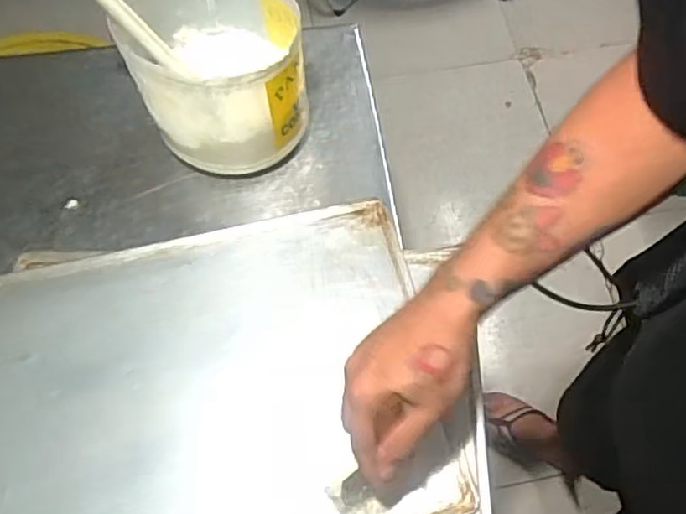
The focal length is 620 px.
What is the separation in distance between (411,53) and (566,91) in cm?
45.9

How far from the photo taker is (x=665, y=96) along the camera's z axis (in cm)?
34.5

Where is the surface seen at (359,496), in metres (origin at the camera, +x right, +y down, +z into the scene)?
(0.014, 0.199, 0.504)

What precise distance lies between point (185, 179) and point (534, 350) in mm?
934

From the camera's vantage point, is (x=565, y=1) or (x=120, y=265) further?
(x=565, y=1)

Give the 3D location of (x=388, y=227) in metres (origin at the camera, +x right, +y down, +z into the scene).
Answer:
(0.050, -0.030, 0.656)

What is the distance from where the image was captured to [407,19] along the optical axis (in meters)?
1.878

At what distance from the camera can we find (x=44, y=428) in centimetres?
57.4

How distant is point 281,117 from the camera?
0.648 m

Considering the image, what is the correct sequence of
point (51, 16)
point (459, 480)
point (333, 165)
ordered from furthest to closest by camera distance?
point (51, 16) > point (333, 165) > point (459, 480)

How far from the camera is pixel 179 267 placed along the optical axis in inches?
25.46

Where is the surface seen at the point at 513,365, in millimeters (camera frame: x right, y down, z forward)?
(387, 244, 1357)

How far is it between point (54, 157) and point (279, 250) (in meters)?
0.273

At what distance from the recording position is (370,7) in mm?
1896

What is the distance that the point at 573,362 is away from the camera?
52.82 inches

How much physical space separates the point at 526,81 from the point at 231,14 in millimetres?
1284

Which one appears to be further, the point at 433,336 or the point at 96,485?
the point at 96,485

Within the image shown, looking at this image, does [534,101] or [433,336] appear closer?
[433,336]

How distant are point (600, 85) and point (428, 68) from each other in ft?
4.857

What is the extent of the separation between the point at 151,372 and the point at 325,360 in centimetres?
16.4

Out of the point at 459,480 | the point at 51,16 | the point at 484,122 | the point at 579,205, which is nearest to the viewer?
the point at 579,205

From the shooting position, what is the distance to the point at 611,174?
0.384 m

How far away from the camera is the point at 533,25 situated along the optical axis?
6.109 ft
